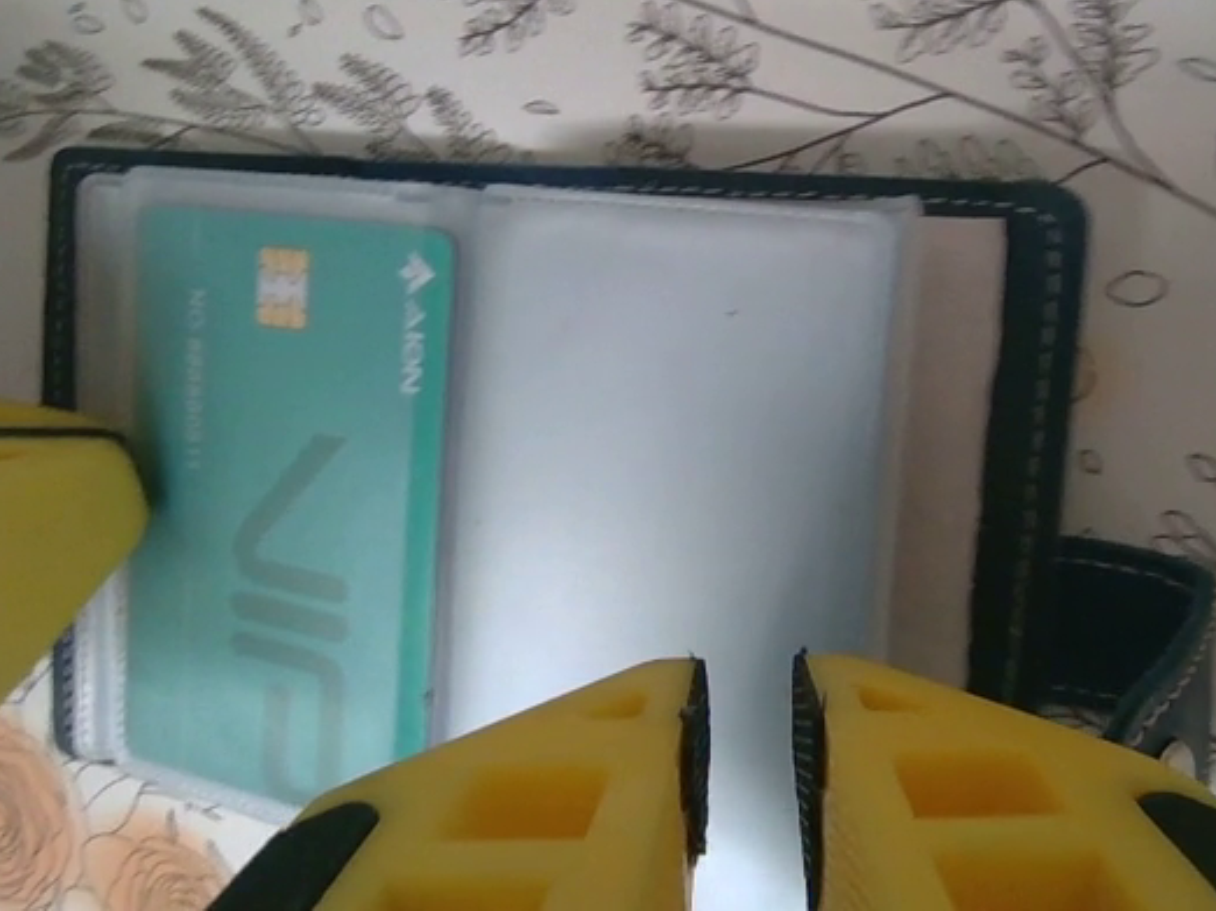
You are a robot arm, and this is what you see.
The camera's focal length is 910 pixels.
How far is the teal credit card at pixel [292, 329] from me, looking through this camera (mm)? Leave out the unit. 125
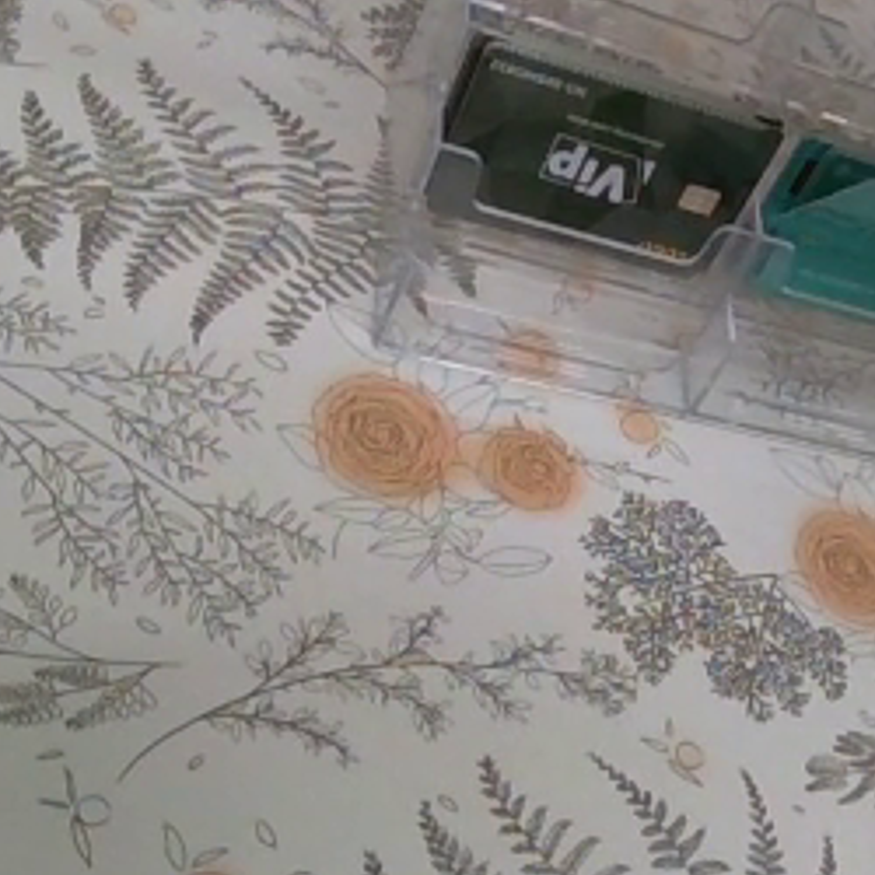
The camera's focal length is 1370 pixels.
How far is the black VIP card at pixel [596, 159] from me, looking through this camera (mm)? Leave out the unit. 382
